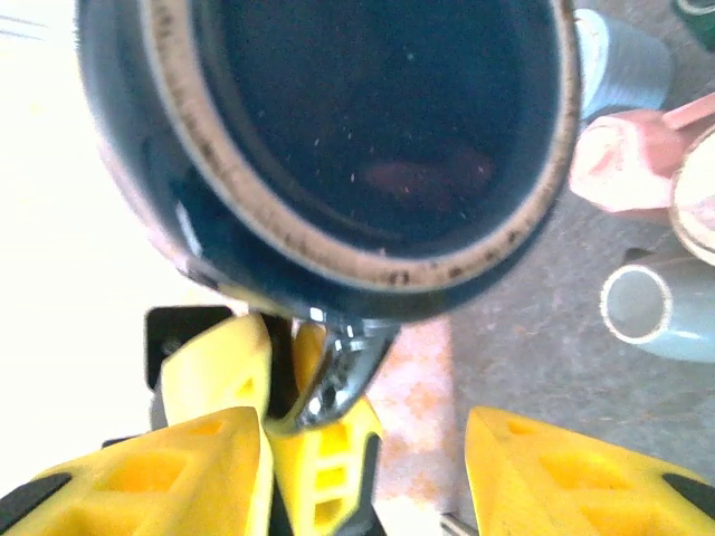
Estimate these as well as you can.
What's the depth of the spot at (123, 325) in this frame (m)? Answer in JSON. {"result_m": 0.608}
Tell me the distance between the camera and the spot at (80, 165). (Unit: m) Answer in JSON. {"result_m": 0.627}
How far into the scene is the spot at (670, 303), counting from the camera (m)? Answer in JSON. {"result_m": 0.264}
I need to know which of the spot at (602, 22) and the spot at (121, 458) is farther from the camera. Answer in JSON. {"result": "spot at (602, 22)"}
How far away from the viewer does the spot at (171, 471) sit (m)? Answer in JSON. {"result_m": 0.071}
